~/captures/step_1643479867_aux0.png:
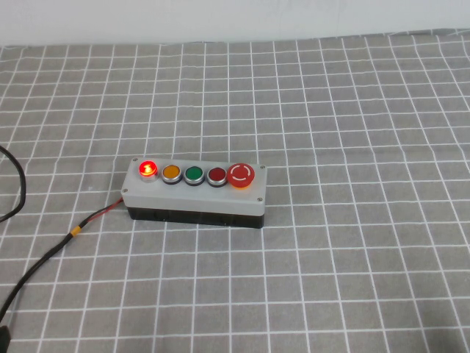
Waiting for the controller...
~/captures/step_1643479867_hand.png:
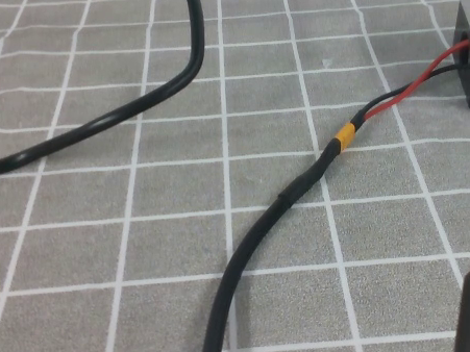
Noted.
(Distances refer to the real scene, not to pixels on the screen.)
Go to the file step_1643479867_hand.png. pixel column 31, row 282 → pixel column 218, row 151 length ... 115 mm
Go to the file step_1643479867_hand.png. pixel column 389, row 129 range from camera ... 343 mm
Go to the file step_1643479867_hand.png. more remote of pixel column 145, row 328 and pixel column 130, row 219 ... pixel column 130, row 219
